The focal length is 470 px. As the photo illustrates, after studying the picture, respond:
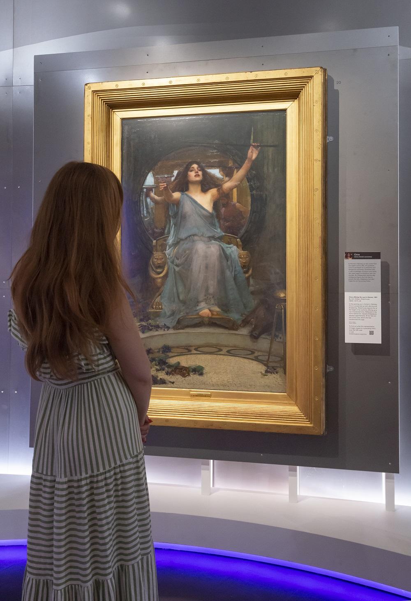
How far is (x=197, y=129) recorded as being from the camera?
3658 millimetres

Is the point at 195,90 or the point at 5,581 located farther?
the point at 195,90

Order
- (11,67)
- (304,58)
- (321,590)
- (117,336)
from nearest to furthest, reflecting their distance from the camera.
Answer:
(117,336) → (321,590) → (304,58) → (11,67)

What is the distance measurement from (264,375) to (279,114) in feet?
6.48

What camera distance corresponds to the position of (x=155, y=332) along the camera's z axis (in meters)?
3.72

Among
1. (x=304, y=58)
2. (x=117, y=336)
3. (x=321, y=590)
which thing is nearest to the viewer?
(x=117, y=336)

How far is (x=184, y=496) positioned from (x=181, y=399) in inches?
29.5

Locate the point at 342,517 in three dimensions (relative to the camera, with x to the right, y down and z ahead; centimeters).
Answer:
(96, 152, 328)

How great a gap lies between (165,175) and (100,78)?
3.30 ft

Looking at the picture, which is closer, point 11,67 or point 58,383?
point 58,383

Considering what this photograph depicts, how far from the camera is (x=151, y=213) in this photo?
12.2 ft

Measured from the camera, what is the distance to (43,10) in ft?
13.4

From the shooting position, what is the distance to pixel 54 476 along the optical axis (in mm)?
1833

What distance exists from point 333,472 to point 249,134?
2681 mm

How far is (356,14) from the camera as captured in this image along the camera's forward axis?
143 inches

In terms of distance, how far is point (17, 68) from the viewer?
164 inches

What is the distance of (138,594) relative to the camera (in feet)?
5.96

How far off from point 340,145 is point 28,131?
8.79 feet

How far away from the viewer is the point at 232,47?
3688 millimetres

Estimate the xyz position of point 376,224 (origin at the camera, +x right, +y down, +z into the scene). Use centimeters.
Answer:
(125, -56, 340)

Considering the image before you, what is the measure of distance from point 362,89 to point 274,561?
11.2 feet

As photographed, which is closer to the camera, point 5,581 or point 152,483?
point 5,581

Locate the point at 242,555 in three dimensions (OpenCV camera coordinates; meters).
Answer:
(0.26, 1.81, 3.31)
